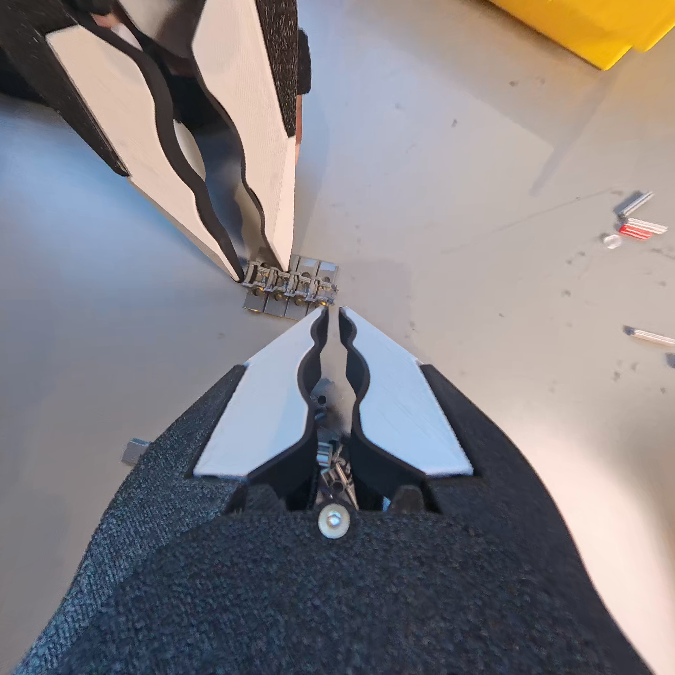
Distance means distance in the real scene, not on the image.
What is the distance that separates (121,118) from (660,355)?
0.290 metres

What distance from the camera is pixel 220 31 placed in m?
0.094

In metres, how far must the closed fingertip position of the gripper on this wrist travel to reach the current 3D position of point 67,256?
0.163

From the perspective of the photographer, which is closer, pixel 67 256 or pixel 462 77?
pixel 67 256

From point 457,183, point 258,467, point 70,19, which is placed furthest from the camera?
point 457,183

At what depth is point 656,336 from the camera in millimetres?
162

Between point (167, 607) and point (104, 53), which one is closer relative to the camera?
point (167, 607)

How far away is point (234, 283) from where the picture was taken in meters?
0.167

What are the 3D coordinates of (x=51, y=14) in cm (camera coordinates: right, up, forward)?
(-8.8, 10.0, 8.7)

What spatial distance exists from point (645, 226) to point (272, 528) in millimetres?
254

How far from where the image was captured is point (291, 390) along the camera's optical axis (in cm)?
8.5

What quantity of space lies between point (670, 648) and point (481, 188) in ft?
0.873

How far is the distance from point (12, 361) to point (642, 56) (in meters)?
0.441

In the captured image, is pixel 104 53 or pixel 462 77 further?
pixel 462 77

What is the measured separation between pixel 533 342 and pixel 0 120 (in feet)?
1.160

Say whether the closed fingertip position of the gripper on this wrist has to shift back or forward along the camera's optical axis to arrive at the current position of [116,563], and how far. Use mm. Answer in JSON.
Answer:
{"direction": "back", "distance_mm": 103}

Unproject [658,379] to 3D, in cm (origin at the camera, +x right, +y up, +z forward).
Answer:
(18.5, -2.4, 16.3)

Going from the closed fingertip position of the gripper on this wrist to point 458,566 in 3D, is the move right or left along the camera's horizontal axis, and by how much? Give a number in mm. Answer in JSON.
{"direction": "right", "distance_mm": 20}

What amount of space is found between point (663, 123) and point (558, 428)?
214 mm

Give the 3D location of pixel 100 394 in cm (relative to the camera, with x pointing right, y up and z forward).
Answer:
(-13.1, -3.2, 15.7)

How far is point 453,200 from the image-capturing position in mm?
177

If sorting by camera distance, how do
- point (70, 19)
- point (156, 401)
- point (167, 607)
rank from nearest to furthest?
point (167, 607) < point (70, 19) < point (156, 401)

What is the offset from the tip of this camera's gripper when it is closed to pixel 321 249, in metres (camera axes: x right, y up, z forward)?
(-0.010, 0.038, 0.018)

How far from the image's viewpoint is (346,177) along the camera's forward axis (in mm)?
177

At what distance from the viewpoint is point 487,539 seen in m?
0.049

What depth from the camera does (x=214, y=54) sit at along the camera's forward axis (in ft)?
0.318

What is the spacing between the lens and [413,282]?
0.169m
